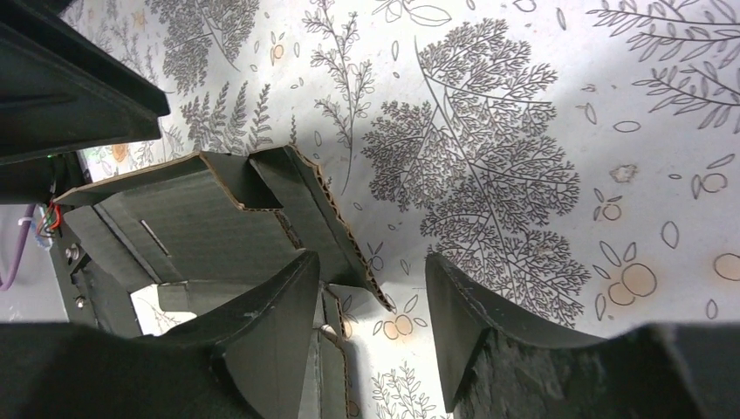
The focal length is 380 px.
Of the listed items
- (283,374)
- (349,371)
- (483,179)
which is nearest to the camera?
(283,374)

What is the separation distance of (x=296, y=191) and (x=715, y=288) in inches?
5.87

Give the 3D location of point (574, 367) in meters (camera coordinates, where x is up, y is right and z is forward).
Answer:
(-0.018, 0.024, 0.045)

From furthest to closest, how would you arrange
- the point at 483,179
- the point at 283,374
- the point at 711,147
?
the point at 483,179, the point at 711,147, the point at 283,374

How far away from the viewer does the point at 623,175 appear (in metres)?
0.129

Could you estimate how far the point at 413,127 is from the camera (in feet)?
0.557

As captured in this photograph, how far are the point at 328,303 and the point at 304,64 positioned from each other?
0.419ft

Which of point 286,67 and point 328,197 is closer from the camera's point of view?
point 328,197

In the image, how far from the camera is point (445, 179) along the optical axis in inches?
6.41

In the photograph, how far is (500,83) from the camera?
0.489ft

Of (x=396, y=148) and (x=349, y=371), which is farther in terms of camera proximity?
(x=349, y=371)

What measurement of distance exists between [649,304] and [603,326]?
0.016 m

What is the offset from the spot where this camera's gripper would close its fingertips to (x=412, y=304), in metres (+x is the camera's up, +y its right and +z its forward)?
(-0.023, 0.019, 0.025)

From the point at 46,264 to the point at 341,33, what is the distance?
42.8 centimetres

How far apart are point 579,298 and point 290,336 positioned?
10.5cm

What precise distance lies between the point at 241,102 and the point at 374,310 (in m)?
0.148

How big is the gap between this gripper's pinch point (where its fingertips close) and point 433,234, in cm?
3.4

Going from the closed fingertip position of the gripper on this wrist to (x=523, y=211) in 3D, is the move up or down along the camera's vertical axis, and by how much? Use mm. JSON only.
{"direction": "up", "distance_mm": 19}

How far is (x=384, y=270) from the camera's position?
0.595ft

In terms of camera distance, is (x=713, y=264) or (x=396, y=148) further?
(x=396, y=148)

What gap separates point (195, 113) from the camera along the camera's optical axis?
10.05 inches

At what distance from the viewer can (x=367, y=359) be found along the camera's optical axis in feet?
0.620

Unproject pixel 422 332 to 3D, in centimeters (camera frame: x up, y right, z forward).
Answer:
(-5.4, 2.2, 17.2)

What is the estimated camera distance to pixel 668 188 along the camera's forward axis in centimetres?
12.2

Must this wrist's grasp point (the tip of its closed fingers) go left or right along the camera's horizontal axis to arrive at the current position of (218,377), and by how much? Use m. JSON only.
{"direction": "left", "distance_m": 0.022}

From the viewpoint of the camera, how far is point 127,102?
0.568 feet

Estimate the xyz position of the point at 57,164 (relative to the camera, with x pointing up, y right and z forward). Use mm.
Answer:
(47, -299, 352)
